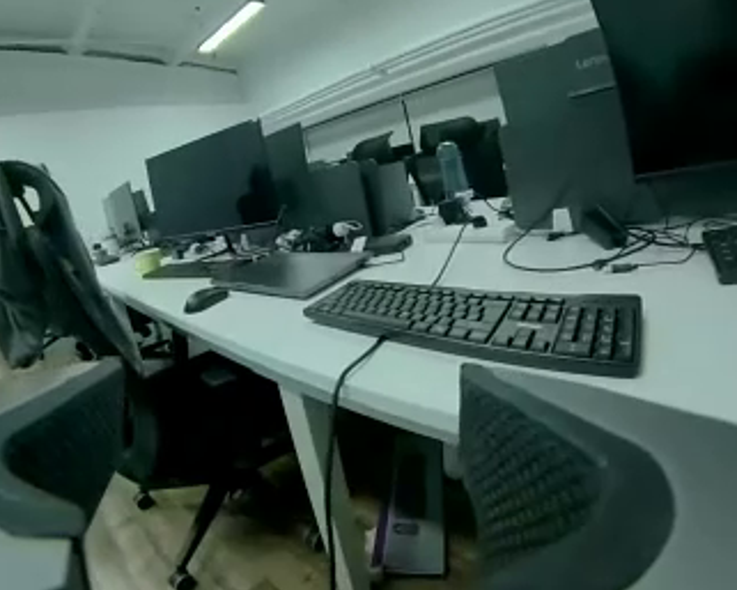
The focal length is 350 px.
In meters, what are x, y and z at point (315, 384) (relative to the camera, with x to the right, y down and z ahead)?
(-0.061, 0.110, 0.433)

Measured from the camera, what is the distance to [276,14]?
10.714 ft

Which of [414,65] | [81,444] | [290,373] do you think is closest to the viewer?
[81,444]

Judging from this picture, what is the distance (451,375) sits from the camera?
38.2cm

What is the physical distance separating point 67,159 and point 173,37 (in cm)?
217.7

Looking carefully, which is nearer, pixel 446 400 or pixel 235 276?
pixel 446 400

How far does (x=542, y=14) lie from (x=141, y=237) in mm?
3621

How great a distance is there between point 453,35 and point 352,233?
2.937m

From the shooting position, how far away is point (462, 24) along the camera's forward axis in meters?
2.611

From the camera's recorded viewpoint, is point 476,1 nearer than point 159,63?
Yes

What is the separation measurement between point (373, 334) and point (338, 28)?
4044mm

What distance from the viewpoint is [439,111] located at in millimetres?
3579

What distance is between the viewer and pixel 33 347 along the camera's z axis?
1.915ft

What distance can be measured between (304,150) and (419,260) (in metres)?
0.698

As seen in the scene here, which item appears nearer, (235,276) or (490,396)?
(490,396)

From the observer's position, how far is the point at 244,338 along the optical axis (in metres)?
0.542

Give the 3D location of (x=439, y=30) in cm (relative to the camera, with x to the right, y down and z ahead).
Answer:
(82.5, -244.3, 276.3)

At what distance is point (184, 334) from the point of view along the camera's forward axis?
2.293 ft

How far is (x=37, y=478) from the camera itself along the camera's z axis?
0.049 meters

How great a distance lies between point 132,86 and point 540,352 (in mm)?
4910

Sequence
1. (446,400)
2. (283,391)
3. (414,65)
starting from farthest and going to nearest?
(414,65) → (283,391) → (446,400)

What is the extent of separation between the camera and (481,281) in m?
0.614

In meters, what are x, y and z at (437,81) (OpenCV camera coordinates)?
(0.849, -2.226, 3.332)
